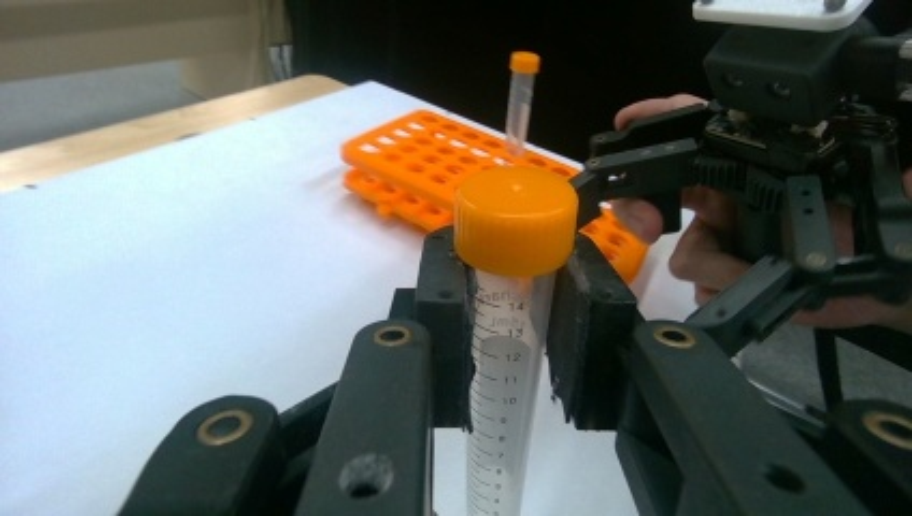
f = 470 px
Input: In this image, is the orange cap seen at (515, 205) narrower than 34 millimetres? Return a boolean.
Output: True
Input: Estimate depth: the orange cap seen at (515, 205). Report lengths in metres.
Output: Close to 0.089 metres.
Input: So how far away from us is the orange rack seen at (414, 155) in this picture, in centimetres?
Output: Somewhere near 37.8 centimetres.
